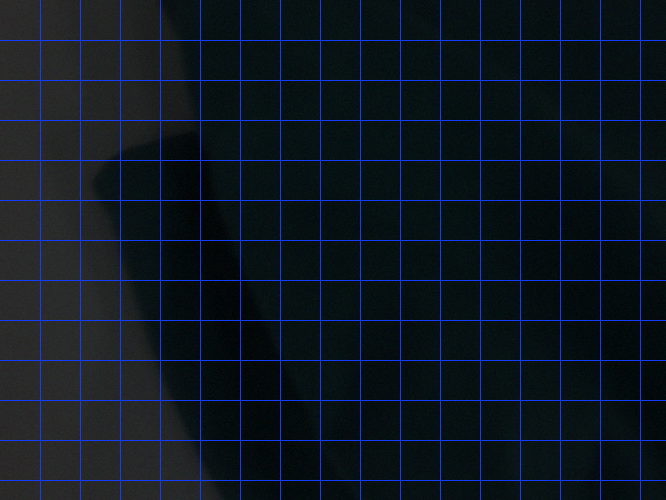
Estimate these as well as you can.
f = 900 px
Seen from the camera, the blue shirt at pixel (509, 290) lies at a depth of 22.3 cm.
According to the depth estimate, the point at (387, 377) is 20.2 cm from the camera.
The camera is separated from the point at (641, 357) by 22.2 cm.
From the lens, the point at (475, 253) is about 22.3 cm away.
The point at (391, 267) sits 21.2 cm from the camera.
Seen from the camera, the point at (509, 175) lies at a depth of 22.8 cm.
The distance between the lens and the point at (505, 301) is 22.1 cm.
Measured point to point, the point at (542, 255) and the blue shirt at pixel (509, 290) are 1.3 cm apart.
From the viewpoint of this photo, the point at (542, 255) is 22.6 cm away.
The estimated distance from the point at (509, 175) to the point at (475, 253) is 2.3 cm.
